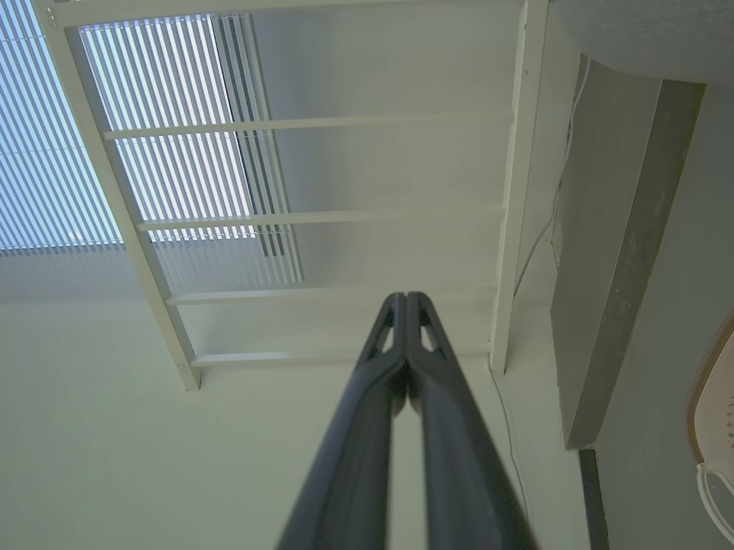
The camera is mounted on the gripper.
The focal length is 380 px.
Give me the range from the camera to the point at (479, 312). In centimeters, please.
Estimated at 105 centimeters.
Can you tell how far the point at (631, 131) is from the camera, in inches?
Roughly 24 inches from the viewpoint.
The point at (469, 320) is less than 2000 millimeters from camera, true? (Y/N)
Y
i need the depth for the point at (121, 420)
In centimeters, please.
The camera is 111 centimeters from the point at (121, 420).
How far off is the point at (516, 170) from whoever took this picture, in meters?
It's 0.74 meters away.
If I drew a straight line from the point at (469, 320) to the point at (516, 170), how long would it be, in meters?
0.46 meters or so.
